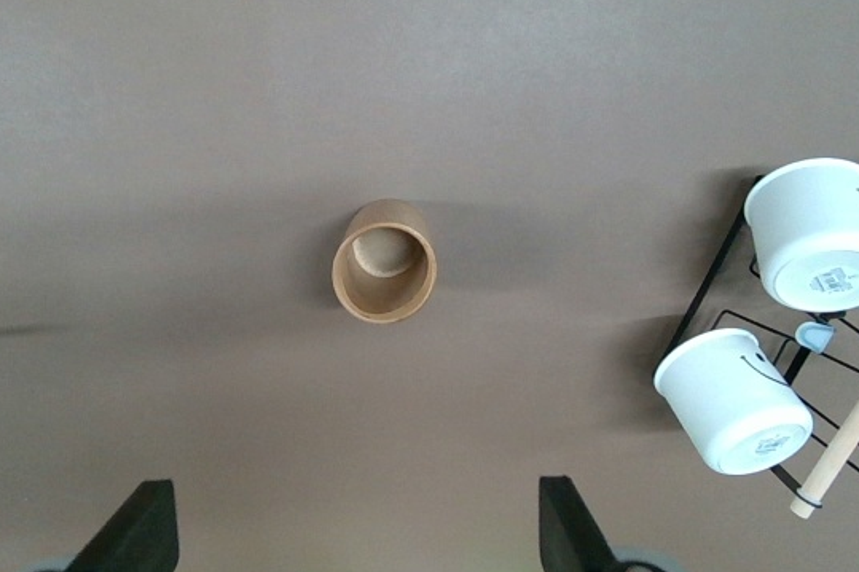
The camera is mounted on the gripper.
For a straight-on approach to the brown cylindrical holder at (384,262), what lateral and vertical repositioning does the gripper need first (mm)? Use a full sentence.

To center the brown cylindrical holder at (384,262) on the tool axis, the gripper moves 0 millimetres right and 10 millimetres up.

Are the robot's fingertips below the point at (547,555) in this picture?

No.

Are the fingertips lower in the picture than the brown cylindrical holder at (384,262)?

Yes.

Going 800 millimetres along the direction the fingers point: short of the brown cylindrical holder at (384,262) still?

no

